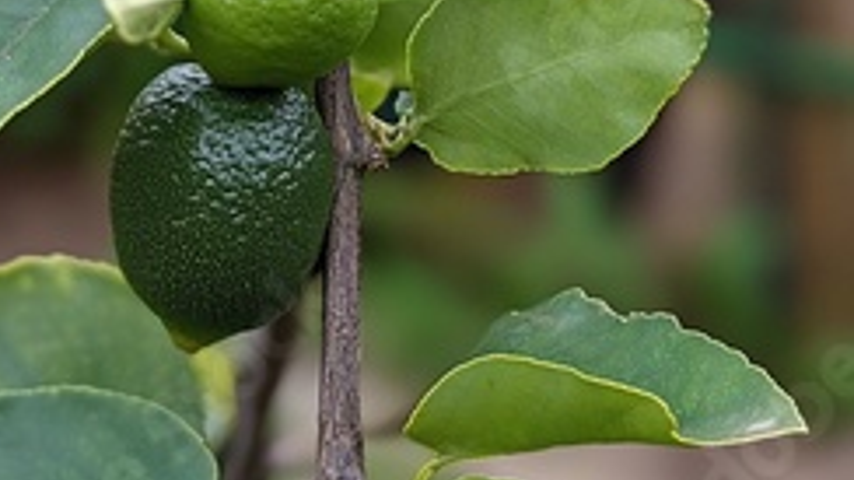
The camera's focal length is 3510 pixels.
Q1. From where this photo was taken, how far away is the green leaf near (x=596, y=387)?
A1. It's 0.619 m away.

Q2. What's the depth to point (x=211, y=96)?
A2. 0.656 m or so.

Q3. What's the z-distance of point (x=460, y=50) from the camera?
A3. Depth: 0.683 m.

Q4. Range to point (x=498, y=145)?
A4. Estimated at 0.686 m.

